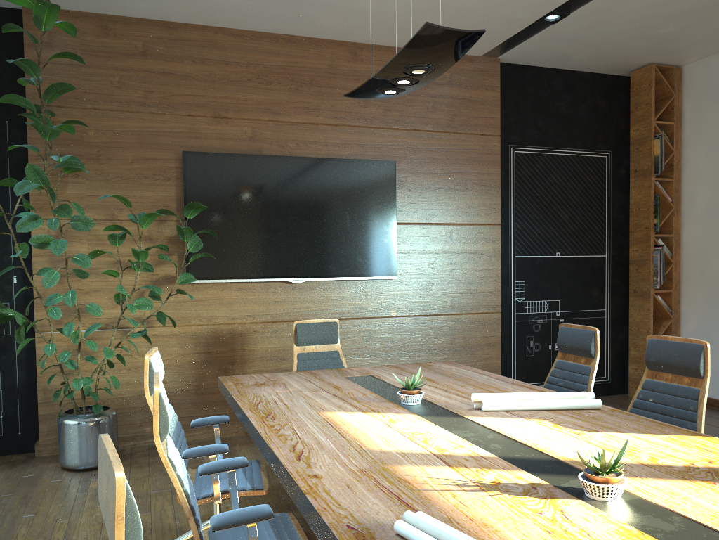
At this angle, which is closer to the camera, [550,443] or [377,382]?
[550,443]

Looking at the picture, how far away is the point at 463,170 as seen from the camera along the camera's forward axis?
6450 millimetres

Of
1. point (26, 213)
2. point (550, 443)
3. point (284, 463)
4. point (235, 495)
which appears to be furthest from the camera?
point (26, 213)

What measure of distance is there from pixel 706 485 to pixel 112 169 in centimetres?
494

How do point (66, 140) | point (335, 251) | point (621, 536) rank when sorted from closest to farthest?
point (621, 536), point (66, 140), point (335, 251)

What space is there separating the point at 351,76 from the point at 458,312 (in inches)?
102

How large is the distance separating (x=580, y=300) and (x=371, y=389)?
419 cm

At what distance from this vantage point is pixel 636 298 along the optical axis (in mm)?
7026

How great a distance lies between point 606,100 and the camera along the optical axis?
713cm

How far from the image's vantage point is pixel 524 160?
22.3ft

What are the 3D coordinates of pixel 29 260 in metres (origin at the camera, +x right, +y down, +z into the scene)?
(-2.79, -0.32, 5.25)

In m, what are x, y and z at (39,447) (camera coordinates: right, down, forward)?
(-2.68, 1.24, 5.21)

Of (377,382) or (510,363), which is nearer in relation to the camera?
(377,382)

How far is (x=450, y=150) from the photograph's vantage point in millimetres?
6391

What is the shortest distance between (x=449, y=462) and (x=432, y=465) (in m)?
0.08

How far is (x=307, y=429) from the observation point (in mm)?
2844

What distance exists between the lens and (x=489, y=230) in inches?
259

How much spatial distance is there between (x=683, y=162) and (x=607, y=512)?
6.20 metres

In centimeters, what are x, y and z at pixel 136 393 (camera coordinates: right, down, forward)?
(-196, 83, 548)

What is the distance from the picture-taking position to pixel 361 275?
605cm

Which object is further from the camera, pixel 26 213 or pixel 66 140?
pixel 66 140

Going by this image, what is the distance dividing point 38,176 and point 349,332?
3097 mm

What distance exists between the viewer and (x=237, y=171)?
5619 mm
